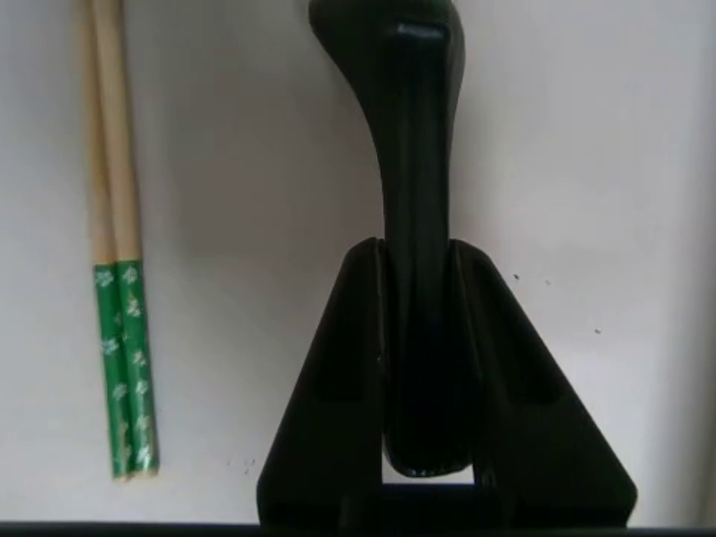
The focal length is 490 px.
**What distance is the spot at (355,211) from the camera at? [inches]**
7

**How far apart, point to point, are the spot at (598,281) and the spot at (166,249)? [inches]**
6

**Report the depth value at the spot at (88,492). [inches]**
7

